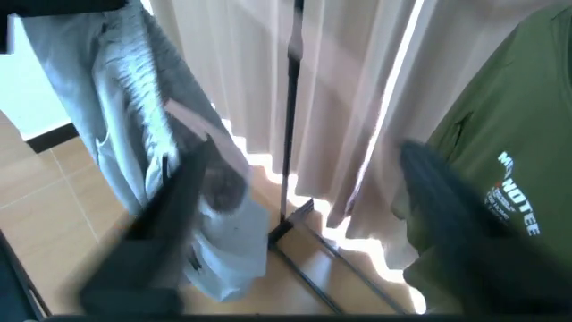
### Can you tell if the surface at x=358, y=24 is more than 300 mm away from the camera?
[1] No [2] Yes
[2]

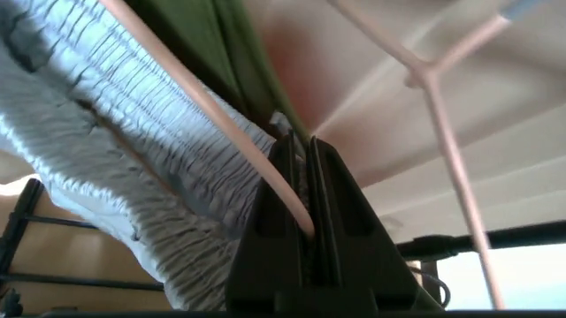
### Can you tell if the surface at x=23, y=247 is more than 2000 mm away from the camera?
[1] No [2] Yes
[1]

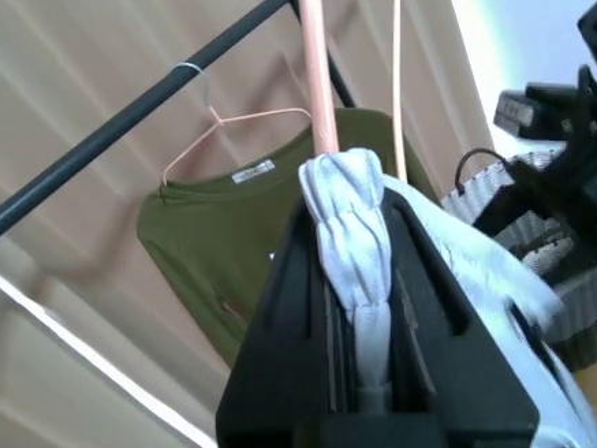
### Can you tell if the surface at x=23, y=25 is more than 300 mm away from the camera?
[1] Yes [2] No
[1]

